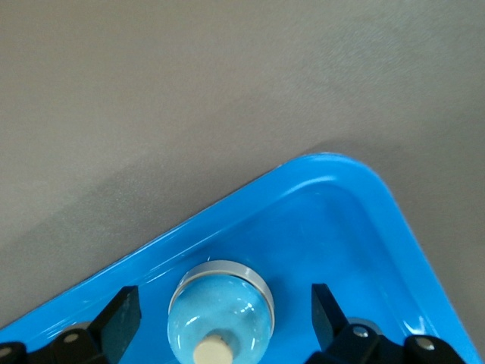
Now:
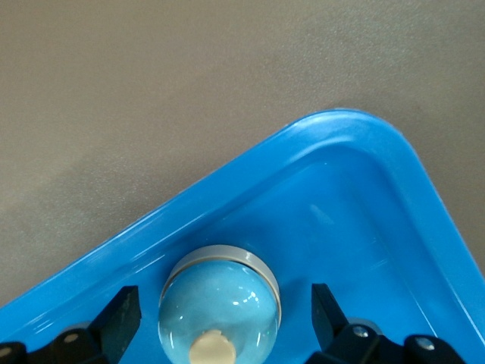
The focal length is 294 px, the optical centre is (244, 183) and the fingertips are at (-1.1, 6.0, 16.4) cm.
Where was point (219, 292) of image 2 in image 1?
[220, 302]
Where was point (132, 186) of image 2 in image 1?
[147, 206]
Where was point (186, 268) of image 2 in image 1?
[193, 280]
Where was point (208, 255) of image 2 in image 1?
[212, 270]
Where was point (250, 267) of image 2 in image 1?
[248, 281]
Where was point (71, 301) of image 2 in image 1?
[95, 305]
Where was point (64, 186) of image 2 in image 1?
[89, 204]
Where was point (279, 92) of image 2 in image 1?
[277, 130]
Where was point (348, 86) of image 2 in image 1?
[337, 127]
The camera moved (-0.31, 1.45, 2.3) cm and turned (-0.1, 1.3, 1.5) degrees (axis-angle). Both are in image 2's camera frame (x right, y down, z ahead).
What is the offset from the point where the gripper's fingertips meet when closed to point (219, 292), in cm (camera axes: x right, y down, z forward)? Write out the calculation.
Same point in image 1: (220, 302)
Lens distortion: small, but there's too little parallax to triangulate reliably
Depth by eye ≈ 12.9 cm
Right of the camera = (x - centre x) × depth / focal length = (219 - 244) × 12.9 / 294 = -1.1 cm
Down from the camera = (y - centre y) × depth / focal length = (292 - 183) × 12.9 / 294 = 4.8 cm
Offset = (right, down, depth) - fingertips = (-1.1, 4.8, 12.9) - (-1.1, 6.0, 16.4) = (0.0, -1.2, -3.5) cm
Between the fingers? maybe
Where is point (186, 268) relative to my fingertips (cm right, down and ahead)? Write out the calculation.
Same point in image 1: (193, 280)
Lens distortion: small
With the camera's turn undone = (193, 280) rotated by (0.1, -1.3, -1.5) degrees = (189, 281)
Disparity in y = 281 - 268 = 13 px
Pixels from centre = 281 - 183 = 98 px
Depth = (focal length × move down - pixels from centre × move ahead) / disparity = (294 × 1.45 - 98 × 2.3) / 13 = (426.3 - 225.4) / 13 = 200.9 / 13 = 15.5 cm
Right of the camera = (x - centre x) × depth / focal length = (186 - 244) × 15.5 / 294 = -3.1 cm
Down from the camera = (y - centre y) × depth / focal length = (268 - 183) × 15.5 / 294 = 4.5 cm
Offset = (right, down, depth) - fingertips = (-3.1, 4.5, 15.5) - (-1.1, 6.0, 16.4) = (-2.0, -1.5, -0.9) cm
Between the fingers? maybe
